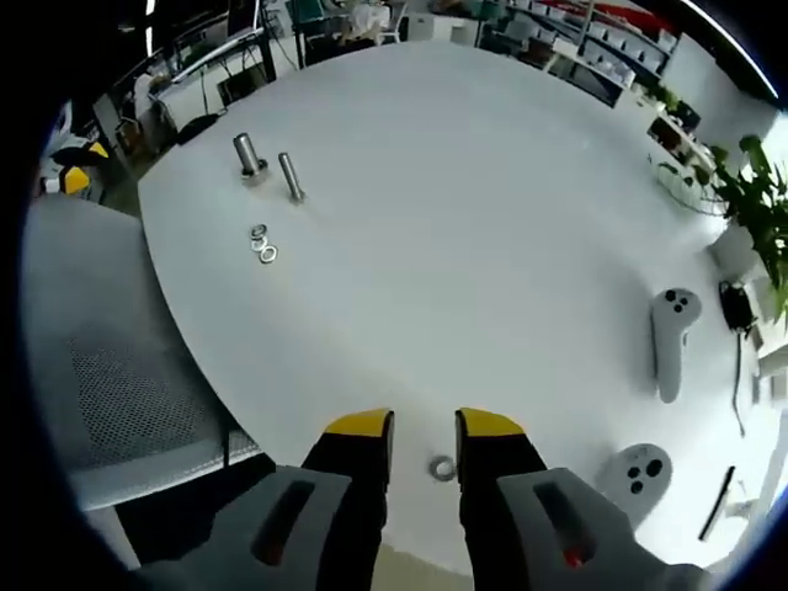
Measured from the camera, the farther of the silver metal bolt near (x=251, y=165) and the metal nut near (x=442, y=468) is the silver metal bolt.
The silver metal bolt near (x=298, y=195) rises 0.05 m from the table.
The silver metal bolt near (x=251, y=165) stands 0.06 m high.
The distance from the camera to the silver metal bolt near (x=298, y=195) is 0.23 m.
